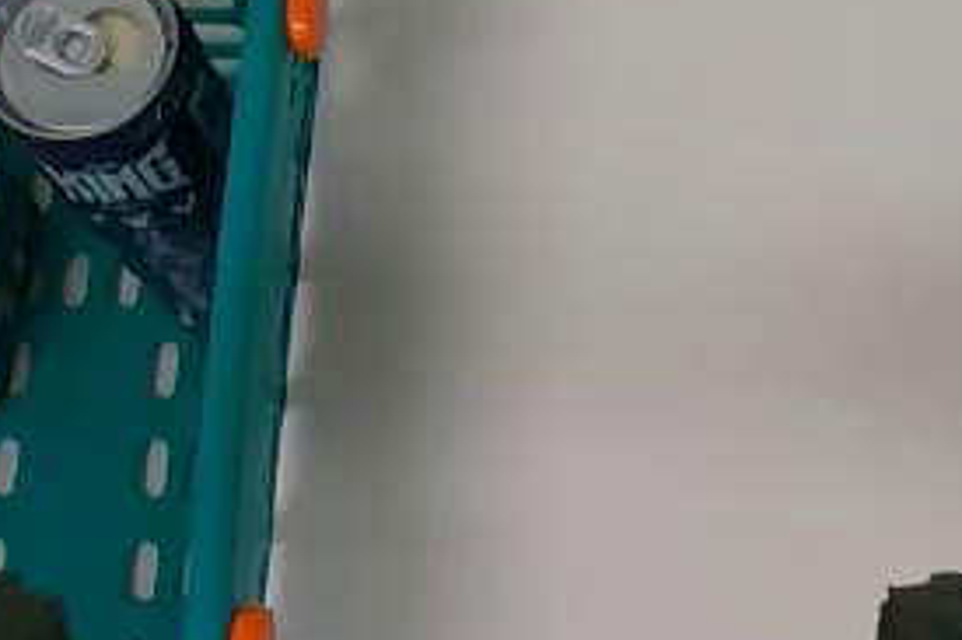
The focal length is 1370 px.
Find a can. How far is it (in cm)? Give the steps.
Pixel: (89, 57)
Endpoints: (61, 194), (214, 67)
Size in the image = √((214 - 61)² + (194 - 67)²) = 199 px
Real size ≈ 5.4 cm
Distance from the camera = focal length · real size / size in the image = 1370 · 5.4 / 199 = 37.2 cm
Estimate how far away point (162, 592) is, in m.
0.476
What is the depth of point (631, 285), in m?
0.345
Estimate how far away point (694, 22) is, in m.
0.361
